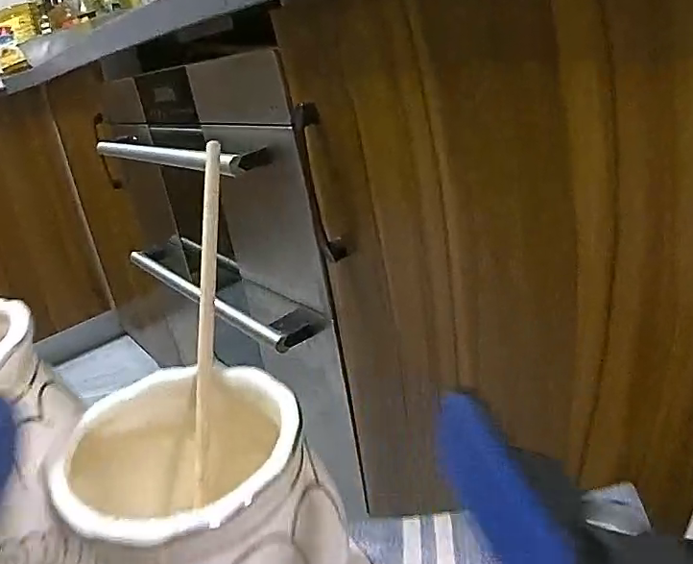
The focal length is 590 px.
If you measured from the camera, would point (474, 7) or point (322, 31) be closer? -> Point (474, 7).
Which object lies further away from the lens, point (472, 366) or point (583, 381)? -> Point (472, 366).
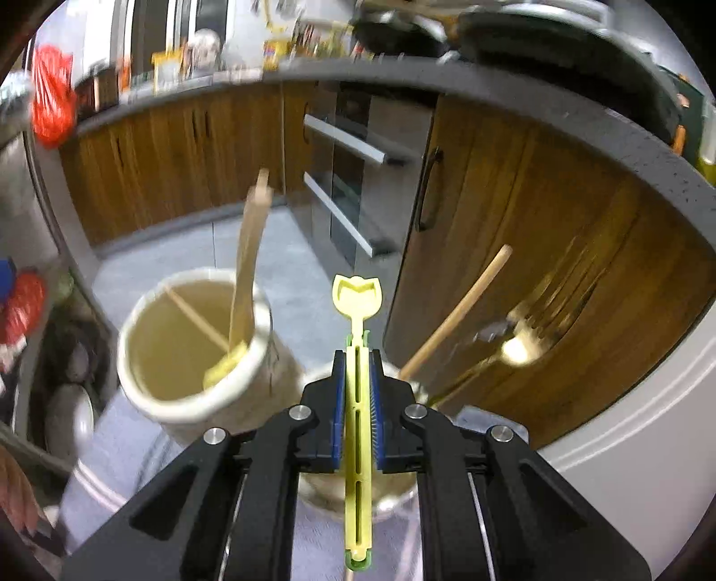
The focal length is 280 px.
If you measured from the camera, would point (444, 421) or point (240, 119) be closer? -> Point (444, 421).
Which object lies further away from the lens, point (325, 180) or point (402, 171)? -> Point (325, 180).
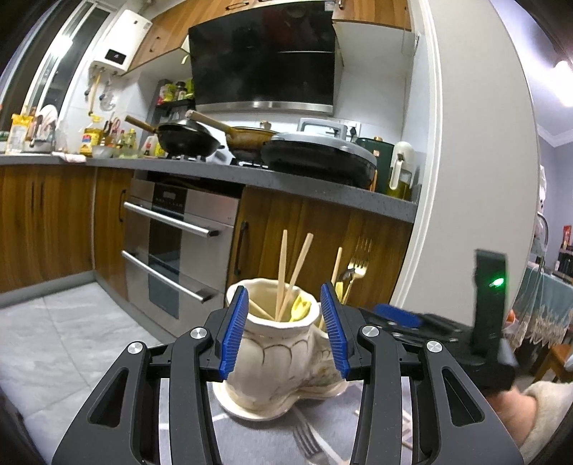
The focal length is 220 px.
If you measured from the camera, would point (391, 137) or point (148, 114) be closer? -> Point (391, 137).
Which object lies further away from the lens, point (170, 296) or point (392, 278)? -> Point (170, 296).
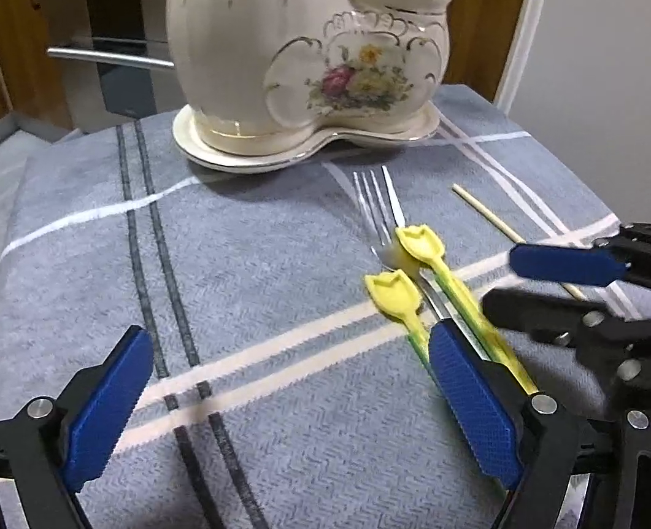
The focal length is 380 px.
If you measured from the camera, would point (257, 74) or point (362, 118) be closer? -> Point (257, 74).
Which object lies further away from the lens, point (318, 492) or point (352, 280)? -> Point (352, 280).
